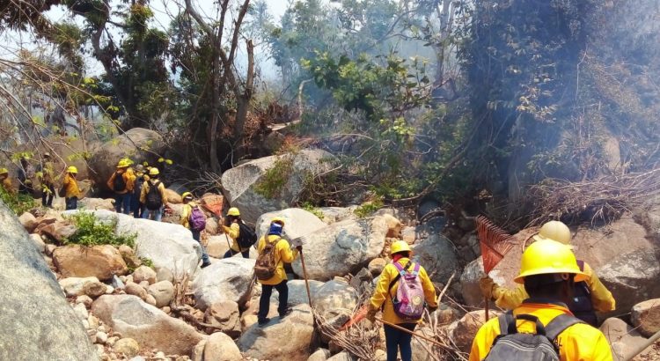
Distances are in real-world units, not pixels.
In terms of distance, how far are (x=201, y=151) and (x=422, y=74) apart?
320 inches

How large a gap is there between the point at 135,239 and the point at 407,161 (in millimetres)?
5238

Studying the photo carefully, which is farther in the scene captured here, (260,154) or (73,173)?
(260,154)

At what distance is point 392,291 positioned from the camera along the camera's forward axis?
530 centimetres

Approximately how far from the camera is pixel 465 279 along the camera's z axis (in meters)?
7.36

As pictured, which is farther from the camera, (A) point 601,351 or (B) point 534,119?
(B) point 534,119

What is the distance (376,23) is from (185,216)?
18.6 metres

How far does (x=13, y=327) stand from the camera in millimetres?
4020

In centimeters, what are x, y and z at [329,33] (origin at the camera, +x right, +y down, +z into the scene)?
(-2, -643, 2508)

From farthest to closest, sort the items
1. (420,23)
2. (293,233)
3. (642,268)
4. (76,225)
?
1. (420,23)
2. (293,233)
3. (76,225)
4. (642,268)

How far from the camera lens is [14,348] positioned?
3.94 metres

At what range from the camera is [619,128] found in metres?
8.20

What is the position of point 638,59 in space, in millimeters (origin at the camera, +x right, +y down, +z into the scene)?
(4676, -1834, 8711)

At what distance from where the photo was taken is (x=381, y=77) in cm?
1033

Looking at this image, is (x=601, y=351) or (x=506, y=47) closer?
(x=601, y=351)

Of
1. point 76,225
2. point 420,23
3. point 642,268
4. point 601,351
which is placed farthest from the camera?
point 420,23

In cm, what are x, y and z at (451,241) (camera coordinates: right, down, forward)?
(191, 96, 902)

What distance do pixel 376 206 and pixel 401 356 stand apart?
5.06 meters

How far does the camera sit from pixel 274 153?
14.6 m

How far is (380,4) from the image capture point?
85.9ft

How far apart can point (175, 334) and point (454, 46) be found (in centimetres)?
647

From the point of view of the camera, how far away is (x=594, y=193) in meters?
7.31

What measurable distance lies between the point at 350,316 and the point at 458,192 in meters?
3.35
